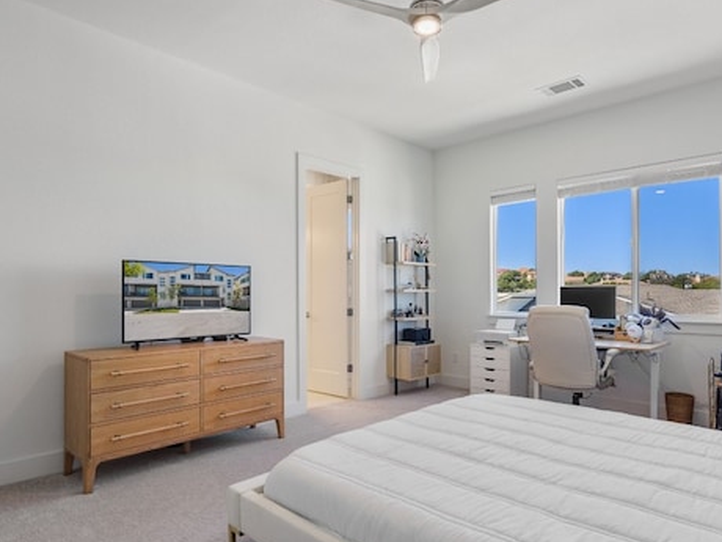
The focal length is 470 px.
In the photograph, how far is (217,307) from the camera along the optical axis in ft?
12.0

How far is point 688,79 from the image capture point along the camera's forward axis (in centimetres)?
395

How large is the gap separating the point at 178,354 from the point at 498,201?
3.87 meters

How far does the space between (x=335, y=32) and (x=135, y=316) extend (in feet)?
7.70

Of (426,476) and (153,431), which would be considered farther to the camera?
(153,431)

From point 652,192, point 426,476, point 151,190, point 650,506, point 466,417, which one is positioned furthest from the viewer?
point 652,192

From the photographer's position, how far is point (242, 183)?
13.9ft

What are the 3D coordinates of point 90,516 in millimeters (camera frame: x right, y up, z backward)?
(-1409, -1287, -2515)

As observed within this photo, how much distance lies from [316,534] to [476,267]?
4.42 metres

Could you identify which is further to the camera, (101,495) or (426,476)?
(101,495)

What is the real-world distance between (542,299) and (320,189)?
2.75m

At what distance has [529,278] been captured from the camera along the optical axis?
17.1 ft

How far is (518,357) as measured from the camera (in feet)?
15.4

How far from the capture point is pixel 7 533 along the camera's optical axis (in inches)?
92.6

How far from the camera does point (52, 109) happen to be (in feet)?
10.7

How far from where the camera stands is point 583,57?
11.8 ft

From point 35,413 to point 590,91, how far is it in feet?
16.4

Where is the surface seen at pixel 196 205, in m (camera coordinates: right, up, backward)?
(-1.31, 0.52, -3.94)

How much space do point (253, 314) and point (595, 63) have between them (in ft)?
11.5

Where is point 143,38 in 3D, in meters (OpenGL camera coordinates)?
(-1.54, 1.65, -3.57)

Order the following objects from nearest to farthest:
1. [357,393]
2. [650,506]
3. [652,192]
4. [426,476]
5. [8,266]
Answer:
[650,506] → [426,476] → [8,266] → [652,192] → [357,393]

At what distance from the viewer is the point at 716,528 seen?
1.21 metres

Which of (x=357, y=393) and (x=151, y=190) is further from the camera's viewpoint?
(x=357, y=393)
